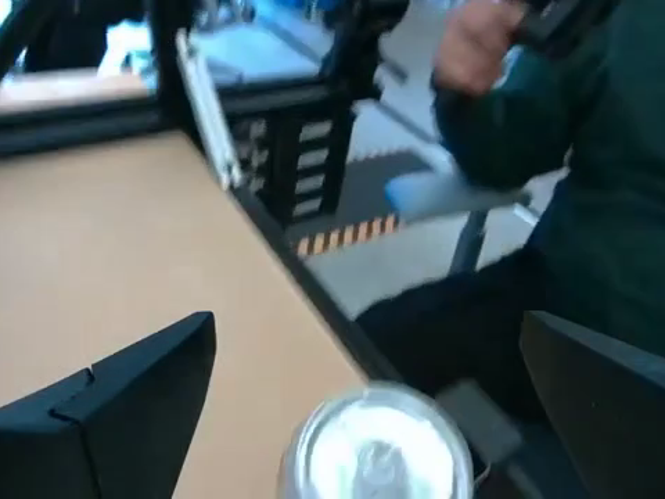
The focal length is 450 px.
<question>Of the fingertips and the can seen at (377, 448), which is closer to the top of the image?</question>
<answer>the fingertips</answer>
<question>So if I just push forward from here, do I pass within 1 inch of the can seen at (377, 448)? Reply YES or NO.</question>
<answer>NO</answer>
